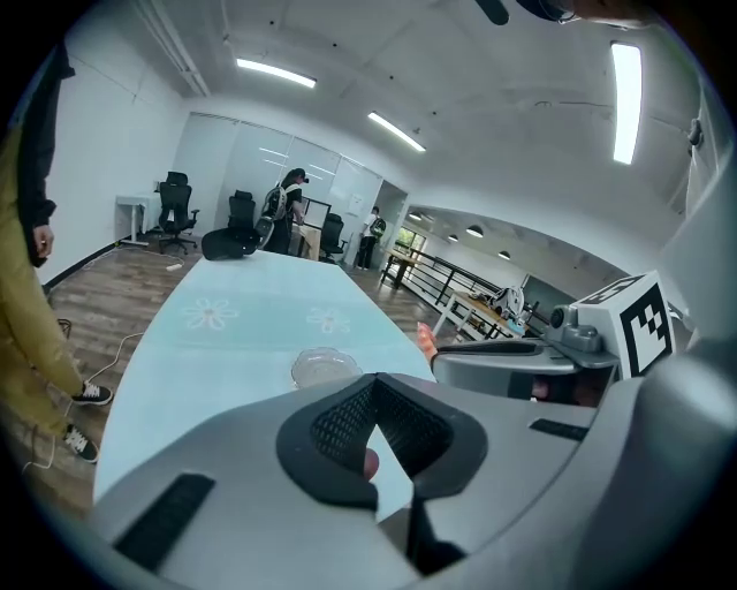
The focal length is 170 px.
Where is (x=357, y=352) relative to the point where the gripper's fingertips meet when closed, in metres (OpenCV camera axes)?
(-0.044, 0.118, 0.377)

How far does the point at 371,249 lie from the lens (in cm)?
444.6

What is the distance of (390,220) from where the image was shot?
4650 mm

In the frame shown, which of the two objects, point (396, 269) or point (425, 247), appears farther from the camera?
point (425, 247)

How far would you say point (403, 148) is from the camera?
3549 mm

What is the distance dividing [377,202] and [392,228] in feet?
2.800

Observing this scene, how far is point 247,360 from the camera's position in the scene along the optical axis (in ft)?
1.037

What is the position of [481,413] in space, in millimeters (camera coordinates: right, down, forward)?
(45, 49, 55)

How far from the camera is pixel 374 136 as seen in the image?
10.286ft

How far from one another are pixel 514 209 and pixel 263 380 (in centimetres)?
390.8

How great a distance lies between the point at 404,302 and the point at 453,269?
142.9 centimetres

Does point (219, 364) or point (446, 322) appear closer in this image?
point (219, 364)

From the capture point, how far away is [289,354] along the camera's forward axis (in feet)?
1.265

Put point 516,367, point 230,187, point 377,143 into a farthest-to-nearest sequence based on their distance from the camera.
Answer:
point 377,143 > point 230,187 > point 516,367

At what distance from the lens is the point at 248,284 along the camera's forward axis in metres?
0.572

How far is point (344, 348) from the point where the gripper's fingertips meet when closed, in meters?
0.395

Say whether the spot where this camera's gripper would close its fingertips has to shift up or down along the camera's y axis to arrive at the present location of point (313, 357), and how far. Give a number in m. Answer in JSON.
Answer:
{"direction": "down", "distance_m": 0.100}

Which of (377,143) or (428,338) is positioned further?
(377,143)

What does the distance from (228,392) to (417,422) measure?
1.139 ft

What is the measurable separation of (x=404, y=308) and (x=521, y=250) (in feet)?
10.351

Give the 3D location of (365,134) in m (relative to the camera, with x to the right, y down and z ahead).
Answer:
(-0.100, -3.509, 3.034)

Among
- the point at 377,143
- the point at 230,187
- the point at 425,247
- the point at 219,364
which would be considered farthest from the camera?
the point at 425,247

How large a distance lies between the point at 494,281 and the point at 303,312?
4.644 meters

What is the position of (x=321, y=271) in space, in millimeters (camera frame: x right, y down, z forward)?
(-284, -128, 993)

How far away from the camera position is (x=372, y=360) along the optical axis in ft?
1.563

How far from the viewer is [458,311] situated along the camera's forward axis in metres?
3.326

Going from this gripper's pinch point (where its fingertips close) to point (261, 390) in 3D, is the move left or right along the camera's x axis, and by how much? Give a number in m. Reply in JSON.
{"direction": "left", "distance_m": 0.215}
